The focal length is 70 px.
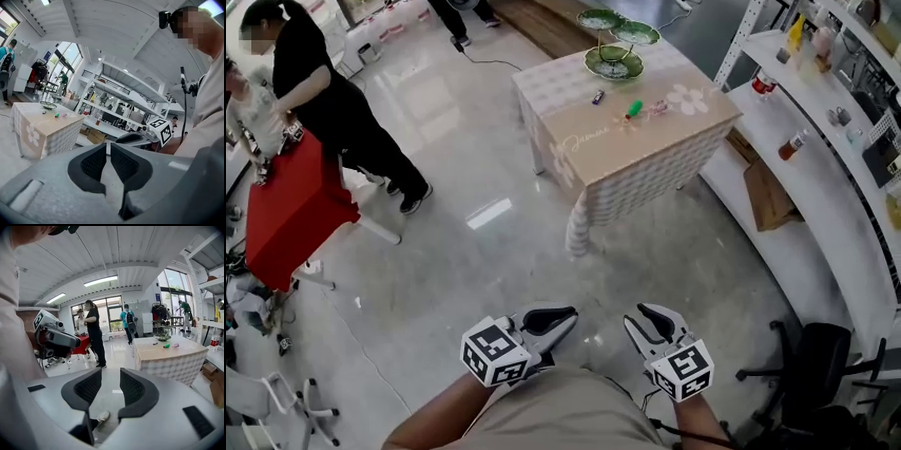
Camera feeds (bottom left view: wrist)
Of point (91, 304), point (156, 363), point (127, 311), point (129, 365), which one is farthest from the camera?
point (127, 311)

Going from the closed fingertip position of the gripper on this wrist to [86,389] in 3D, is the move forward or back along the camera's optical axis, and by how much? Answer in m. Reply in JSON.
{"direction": "back", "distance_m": 0.032}

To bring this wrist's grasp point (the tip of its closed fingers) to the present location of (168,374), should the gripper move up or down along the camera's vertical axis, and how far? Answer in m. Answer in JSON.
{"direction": "down", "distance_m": 0.291}

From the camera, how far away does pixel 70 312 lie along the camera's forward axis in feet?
13.40

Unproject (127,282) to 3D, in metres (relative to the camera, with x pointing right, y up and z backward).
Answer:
(0.791, 2.726, -2.604)

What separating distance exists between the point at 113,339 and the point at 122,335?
23.29 inches

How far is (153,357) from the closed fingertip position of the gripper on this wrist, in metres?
0.51

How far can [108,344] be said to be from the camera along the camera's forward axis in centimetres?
319.2

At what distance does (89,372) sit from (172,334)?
357.7 cm

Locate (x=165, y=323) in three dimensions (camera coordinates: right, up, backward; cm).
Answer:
(306.4, 82.2, -313.1)

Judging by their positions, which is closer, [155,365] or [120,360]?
[155,365]

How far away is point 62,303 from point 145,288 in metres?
5.44

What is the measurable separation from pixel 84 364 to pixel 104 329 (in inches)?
90.27

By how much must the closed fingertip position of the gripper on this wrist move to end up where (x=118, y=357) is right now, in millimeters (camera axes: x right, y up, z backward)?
(190, -563, -1877)

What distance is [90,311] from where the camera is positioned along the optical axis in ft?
3.75

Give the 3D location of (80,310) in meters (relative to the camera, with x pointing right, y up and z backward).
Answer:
(-0.879, 0.756, -1.645)

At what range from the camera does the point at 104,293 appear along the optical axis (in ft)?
10.87

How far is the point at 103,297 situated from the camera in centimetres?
369.7

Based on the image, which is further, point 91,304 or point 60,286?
point 60,286

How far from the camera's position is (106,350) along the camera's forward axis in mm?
2646

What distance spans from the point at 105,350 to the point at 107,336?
1251mm

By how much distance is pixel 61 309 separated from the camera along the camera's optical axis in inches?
155.11

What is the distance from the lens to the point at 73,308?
13.537 feet

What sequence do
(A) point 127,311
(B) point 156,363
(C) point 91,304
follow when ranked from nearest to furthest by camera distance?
(B) point 156,363 → (C) point 91,304 → (A) point 127,311

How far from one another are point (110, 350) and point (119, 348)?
350 mm

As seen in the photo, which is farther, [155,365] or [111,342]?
[111,342]

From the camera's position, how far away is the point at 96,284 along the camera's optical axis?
2542mm
